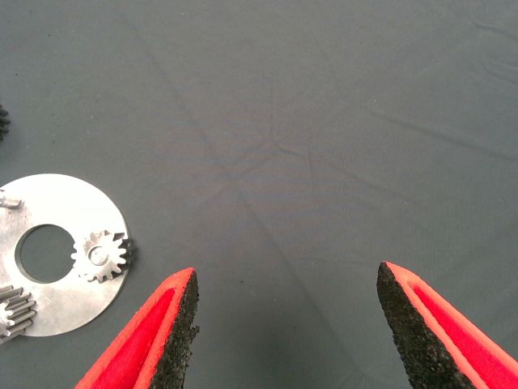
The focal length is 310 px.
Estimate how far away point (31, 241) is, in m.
0.271
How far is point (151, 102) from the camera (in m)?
0.293
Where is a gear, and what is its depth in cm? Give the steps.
Pixel: (98, 257)
Edges: (74, 265), (125, 248)
Span in the image = √((125 − 74)² + (265 − 248)²) = 54 px
Actual span ≈ 4.3 cm
Depth = focal length × actual span ÷ span in the image = 310 × 4.3 ÷ 54 = 24.7 cm
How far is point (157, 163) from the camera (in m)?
0.289
